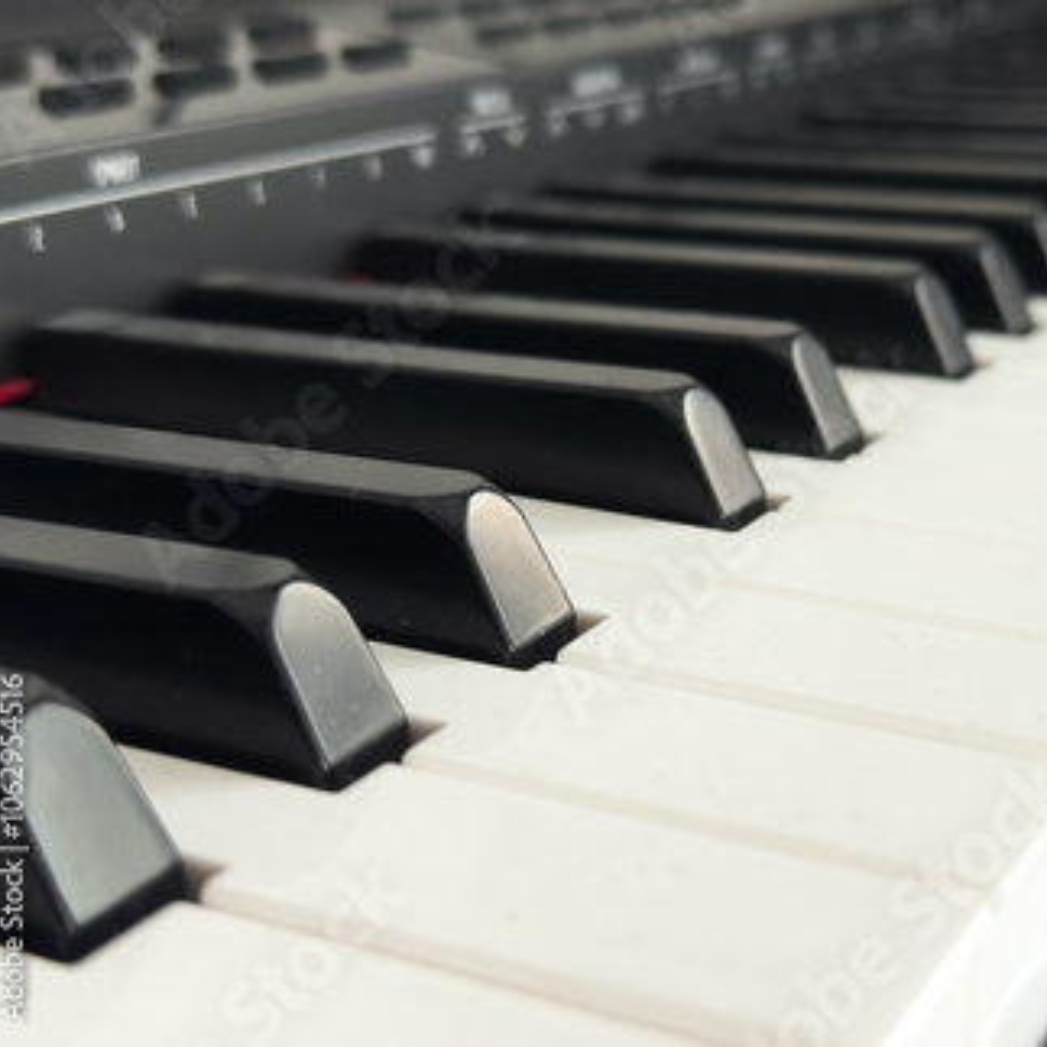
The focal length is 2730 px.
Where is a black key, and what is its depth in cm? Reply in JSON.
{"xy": [416, 413], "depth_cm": 26.8}
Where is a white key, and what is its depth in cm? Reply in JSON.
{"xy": [769, 786], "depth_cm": 20.5}
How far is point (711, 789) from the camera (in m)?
0.205
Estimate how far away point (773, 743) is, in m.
0.212
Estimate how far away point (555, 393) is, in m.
0.264
